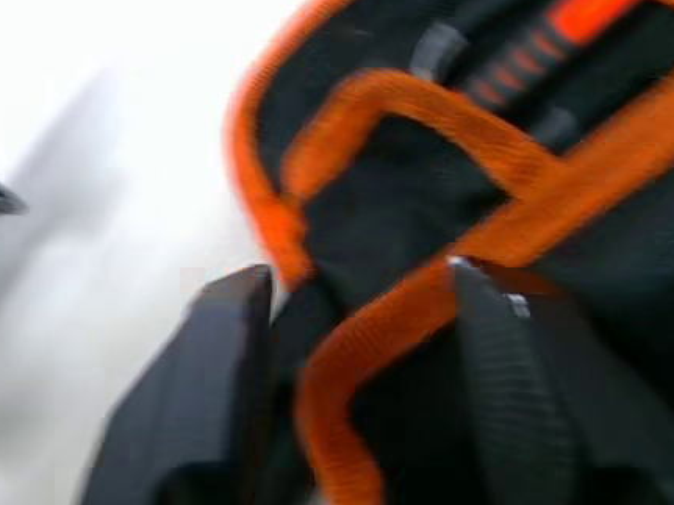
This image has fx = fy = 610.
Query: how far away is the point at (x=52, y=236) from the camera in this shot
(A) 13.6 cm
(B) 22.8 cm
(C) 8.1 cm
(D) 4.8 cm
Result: B
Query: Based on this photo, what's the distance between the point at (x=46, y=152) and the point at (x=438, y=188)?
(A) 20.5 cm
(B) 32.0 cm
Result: A
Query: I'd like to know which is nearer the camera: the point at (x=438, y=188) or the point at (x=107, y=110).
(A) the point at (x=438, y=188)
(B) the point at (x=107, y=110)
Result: A
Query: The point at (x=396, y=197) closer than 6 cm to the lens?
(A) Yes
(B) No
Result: B
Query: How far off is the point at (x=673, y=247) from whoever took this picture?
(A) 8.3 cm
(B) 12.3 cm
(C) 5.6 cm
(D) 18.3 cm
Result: A
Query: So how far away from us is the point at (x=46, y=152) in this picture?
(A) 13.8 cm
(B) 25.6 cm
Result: B
